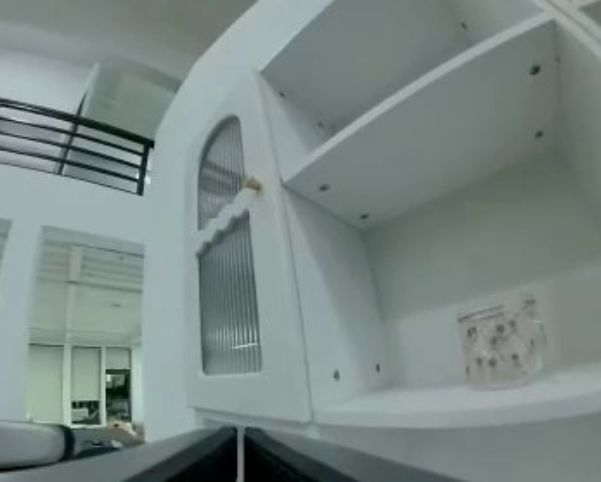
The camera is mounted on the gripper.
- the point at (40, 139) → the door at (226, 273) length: 270 centimetres.
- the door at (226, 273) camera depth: 43 centimetres.
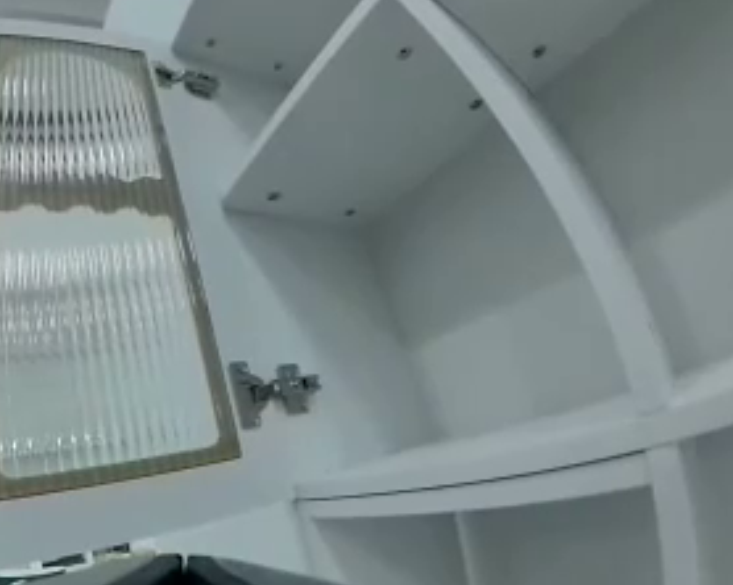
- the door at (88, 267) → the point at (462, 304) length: 41 centimetres.
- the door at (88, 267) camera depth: 28 centimetres.
